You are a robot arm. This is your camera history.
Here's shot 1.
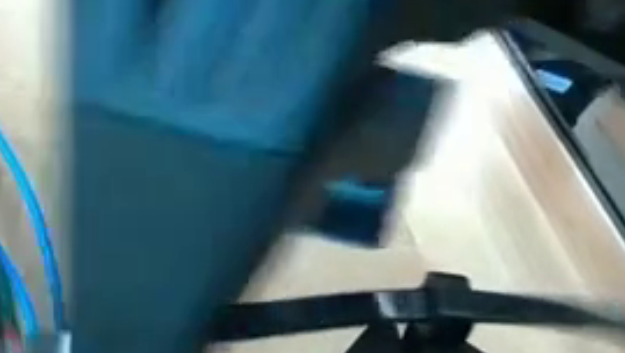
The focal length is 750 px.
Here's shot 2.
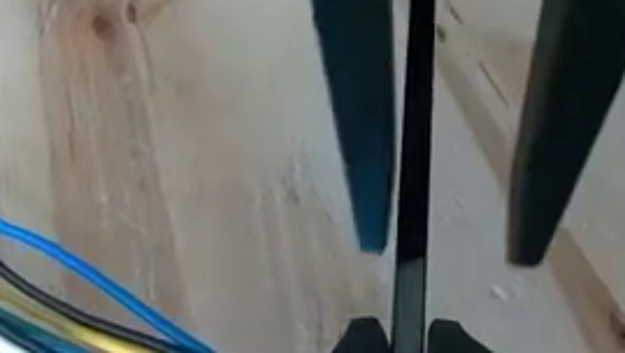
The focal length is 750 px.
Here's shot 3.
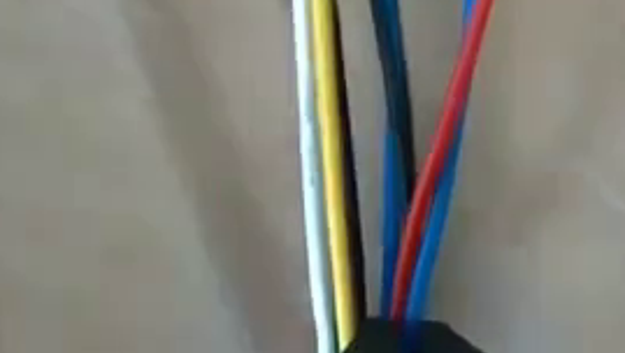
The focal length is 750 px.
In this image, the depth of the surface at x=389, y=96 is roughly 4 inches.
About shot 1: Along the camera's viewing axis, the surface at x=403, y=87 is 5 inches out.
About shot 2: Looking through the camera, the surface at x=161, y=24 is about 10 inches away.
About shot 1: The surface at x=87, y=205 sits 4 inches from the camera.
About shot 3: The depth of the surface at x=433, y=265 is 4 inches.
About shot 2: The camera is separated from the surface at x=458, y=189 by 7 inches.
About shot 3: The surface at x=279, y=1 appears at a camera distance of 5 inches.
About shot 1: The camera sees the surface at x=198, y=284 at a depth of 3 inches.
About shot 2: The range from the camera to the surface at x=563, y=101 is 4 inches.
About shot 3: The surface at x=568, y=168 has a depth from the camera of 4 inches.
